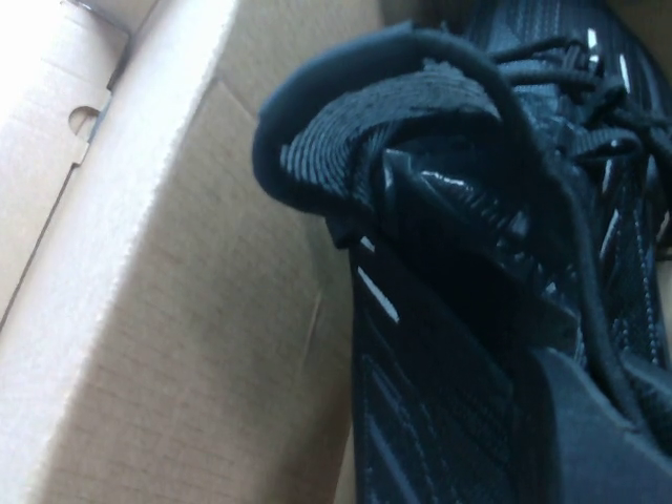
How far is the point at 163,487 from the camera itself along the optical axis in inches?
6.05

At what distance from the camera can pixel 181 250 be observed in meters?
0.157

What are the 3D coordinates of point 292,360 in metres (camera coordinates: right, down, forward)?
(-0.013, 0.030, 0.202)

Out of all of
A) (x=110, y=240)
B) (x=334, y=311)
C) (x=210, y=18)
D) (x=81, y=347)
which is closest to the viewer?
(x=81, y=347)

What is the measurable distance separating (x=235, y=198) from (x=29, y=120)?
216mm

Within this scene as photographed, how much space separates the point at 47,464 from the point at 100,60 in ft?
0.960

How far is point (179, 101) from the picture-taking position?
16.9 centimetres

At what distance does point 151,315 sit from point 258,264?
0.140 ft

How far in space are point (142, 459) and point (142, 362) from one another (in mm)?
22

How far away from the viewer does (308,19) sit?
0.203 metres

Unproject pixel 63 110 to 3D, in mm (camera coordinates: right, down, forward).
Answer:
(-145, -84, 348)

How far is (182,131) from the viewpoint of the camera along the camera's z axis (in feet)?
0.516

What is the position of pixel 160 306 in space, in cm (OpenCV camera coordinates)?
(-4.1, 0.9, 15.1)

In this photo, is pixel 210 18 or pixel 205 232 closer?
pixel 205 232

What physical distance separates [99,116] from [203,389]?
0.791 feet

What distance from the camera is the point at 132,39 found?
0.364 meters

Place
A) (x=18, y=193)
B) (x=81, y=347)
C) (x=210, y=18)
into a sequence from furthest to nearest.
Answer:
(x=18, y=193)
(x=210, y=18)
(x=81, y=347)

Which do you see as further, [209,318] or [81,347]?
[209,318]

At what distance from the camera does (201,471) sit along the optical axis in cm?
16.6

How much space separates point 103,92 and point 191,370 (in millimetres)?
254

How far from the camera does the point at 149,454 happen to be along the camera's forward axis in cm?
14.9

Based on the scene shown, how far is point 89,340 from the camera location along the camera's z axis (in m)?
0.137

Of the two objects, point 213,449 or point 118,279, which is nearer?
point 118,279
